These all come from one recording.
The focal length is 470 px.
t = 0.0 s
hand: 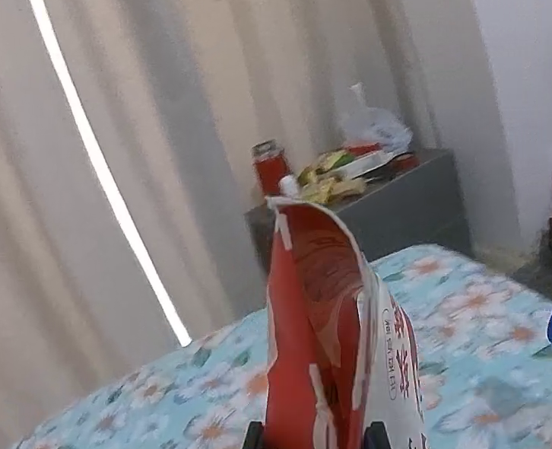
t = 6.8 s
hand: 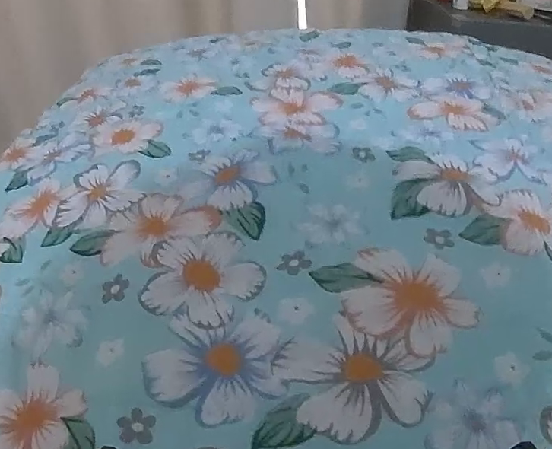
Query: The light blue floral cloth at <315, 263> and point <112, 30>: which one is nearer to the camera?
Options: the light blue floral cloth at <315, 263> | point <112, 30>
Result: the light blue floral cloth at <315, 263>
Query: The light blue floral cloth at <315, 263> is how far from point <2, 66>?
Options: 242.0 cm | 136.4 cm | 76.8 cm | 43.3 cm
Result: 136.4 cm
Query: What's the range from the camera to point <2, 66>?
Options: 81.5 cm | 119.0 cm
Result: 119.0 cm
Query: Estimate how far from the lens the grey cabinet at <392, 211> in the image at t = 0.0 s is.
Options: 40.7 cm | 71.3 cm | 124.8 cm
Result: 124.8 cm
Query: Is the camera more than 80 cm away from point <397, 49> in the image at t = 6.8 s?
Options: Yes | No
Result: No
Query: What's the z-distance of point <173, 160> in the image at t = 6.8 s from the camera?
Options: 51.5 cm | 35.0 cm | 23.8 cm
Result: 35.0 cm
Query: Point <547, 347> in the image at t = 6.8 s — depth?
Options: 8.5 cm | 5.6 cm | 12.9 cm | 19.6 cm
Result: 19.6 cm
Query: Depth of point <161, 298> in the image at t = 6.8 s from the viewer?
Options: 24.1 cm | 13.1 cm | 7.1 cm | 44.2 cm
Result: 24.1 cm
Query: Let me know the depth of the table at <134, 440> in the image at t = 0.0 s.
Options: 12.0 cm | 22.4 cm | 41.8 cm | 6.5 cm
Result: 41.8 cm
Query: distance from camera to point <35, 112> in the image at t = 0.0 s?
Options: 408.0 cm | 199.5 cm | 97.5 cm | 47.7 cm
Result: 97.5 cm
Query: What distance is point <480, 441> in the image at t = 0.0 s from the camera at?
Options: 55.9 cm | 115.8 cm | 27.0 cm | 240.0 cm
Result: 27.0 cm
